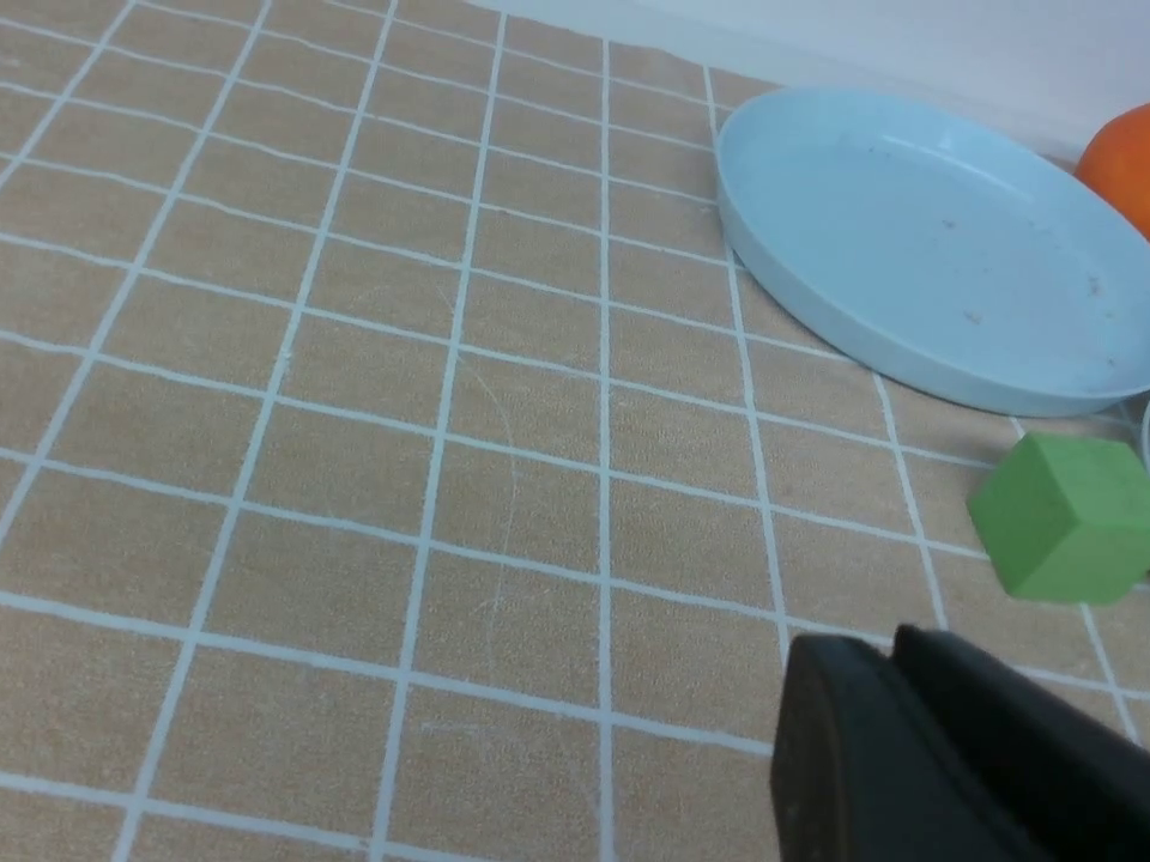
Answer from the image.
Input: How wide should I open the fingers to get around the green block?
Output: 49 millimetres.
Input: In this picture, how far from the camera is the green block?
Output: 291 millimetres.
